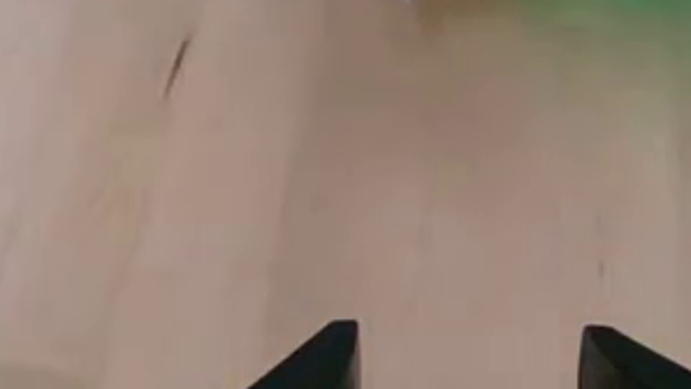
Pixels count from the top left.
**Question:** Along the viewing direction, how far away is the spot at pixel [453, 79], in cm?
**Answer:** 28.8 centimeters

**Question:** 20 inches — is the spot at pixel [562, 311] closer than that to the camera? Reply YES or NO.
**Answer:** YES

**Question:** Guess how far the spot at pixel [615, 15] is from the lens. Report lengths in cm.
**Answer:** 29.9 centimeters

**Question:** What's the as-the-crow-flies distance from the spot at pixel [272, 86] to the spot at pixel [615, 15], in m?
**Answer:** 0.140 meters

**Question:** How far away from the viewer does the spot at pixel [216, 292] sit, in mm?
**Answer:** 257 millimeters

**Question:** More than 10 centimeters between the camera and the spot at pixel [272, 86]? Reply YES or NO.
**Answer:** YES

